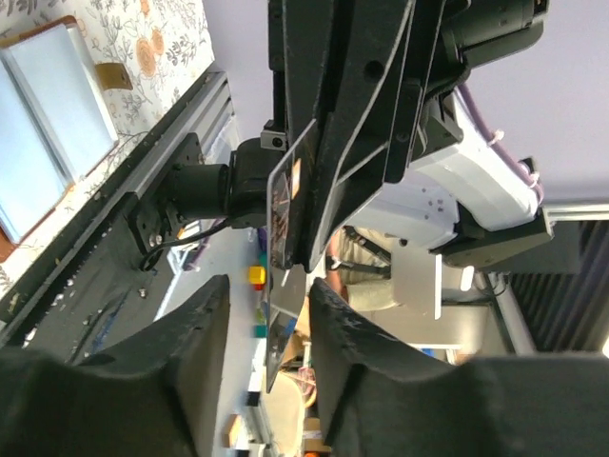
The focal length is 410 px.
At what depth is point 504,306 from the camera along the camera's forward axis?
4.951 metres

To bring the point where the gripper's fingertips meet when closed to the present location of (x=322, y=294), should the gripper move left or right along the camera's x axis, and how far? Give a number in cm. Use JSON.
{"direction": "right", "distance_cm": 1.9}

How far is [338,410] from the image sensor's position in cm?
8.4

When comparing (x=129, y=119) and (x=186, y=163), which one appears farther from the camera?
(x=186, y=163)

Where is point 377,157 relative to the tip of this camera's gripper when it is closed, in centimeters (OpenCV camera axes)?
(4.8, -5.4, 5.1)

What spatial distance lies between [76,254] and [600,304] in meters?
4.326

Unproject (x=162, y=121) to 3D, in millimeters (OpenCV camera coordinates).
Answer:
(-164, -123, 458)

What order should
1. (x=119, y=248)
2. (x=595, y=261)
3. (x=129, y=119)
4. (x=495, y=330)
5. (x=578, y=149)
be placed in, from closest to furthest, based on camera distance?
(x=119, y=248)
(x=129, y=119)
(x=578, y=149)
(x=595, y=261)
(x=495, y=330)

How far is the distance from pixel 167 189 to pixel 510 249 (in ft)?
1.251

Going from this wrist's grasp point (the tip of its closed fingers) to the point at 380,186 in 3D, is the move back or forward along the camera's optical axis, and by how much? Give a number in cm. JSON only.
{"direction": "forward", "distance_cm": 5.7}

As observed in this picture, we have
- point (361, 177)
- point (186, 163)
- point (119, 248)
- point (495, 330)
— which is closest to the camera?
point (361, 177)

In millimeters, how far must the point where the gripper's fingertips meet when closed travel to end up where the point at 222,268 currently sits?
502

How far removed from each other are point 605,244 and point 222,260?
3942 mm

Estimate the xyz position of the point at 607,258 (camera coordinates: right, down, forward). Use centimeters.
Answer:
(248.8, 24.9, 354.6)

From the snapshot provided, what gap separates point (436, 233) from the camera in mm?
475

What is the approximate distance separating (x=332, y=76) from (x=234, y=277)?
22.60 inches

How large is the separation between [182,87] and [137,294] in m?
0.279

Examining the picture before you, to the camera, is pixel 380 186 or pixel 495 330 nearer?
pixel 380 186

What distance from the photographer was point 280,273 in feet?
0.449

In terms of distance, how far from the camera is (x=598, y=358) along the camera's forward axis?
36 mm

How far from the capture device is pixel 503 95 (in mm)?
689

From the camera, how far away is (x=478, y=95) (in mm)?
692

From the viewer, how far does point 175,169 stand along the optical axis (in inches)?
17.73

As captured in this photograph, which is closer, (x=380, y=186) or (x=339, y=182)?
(x=339, y=182)

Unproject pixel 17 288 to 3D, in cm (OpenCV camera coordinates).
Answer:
(-18.5, 3.8, 24.7)

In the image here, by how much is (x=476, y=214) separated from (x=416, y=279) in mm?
770

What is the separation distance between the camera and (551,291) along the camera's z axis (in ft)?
14.176
